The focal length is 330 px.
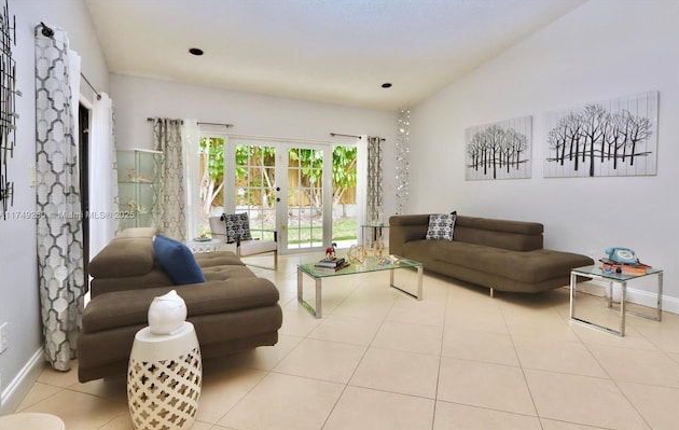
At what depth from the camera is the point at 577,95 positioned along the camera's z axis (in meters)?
3.52

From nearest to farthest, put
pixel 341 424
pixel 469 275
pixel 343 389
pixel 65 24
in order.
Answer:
pixel 341 424
pixel 343 389
pixel 65 24
pixel 469 275

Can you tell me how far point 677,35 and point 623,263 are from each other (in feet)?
6.54

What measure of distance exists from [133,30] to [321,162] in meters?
3.22

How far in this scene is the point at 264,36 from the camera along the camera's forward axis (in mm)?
3589

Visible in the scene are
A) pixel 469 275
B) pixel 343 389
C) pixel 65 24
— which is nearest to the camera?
pixel 343 389

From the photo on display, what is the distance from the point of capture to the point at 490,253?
3.39 metres

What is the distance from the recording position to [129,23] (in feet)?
10.9

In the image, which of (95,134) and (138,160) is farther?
(138,160)

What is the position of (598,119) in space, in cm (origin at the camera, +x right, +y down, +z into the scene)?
(261, -97, 333)

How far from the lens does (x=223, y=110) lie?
5.11m

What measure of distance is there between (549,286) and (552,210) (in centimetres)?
117

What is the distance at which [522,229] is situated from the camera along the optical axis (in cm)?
361

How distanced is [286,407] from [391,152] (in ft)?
17.7

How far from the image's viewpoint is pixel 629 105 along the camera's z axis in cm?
310

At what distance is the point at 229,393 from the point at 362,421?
2.33 feet

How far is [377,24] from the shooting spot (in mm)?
3438

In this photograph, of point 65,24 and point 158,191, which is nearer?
point 65,24

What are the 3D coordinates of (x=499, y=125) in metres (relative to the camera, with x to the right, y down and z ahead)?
(2.13, -1.19, 4.41)

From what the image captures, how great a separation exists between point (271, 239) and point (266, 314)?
11.0ft

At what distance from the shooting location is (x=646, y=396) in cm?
170

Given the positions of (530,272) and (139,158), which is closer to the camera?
(530,272)

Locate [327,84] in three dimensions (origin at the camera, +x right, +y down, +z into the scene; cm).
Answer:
(-18, -195, 498)
